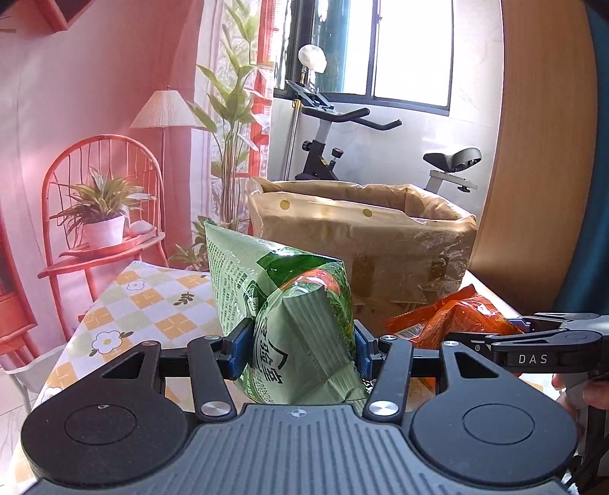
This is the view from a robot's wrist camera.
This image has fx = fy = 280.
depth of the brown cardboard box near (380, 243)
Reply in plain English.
The brown cardboard box near (380, 243) has a depth from the camera of 0.314 metres.
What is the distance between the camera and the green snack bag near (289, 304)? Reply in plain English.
The z-distance from the camera to the green snack bag near (289, 304) is 0.110 metres.
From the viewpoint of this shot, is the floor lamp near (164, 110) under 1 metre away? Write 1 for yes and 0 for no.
1
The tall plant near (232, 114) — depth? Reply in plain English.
The estimated depth of the tall plant near (232, 114) from the camera is 0.931 metres.
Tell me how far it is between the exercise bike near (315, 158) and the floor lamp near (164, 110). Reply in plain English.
The exercise bike near (315, 158) and the floor lamp near (164, 110) are 0.767 metres apart.
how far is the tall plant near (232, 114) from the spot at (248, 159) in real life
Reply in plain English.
The vector from the spot at (248, 159) to the tall plant near (232, 114) has a length of 0.206 metres.
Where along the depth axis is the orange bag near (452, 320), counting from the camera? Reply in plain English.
Seen from the camera, the orange bag near (452, 320) lies at a depth of 0.223 metres.
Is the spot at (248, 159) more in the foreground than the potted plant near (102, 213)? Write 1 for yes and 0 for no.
0
